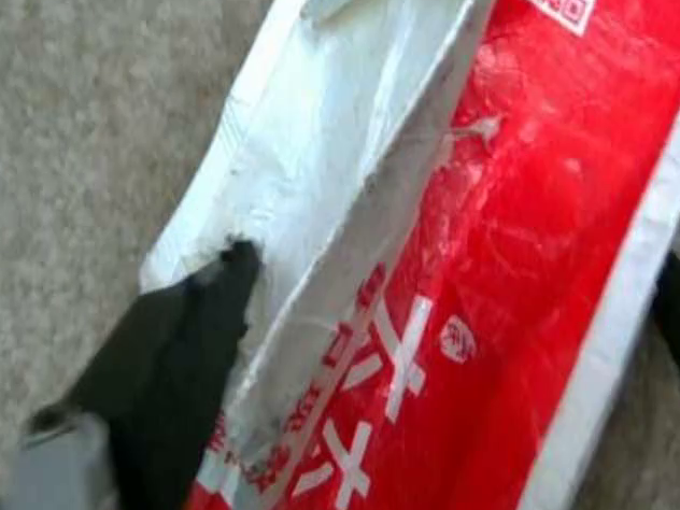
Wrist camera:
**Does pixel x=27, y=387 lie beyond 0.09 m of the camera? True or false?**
True.

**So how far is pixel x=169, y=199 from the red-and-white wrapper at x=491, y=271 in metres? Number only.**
0.07

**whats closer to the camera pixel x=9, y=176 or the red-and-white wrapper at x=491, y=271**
red-and-white wrapper at x=491, y=271

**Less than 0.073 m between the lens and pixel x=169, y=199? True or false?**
False.

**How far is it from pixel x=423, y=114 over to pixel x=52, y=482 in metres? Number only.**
0.07

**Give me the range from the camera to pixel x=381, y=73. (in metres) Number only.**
0.10

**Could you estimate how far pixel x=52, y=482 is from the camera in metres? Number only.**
0.07

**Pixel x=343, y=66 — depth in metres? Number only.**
0.11

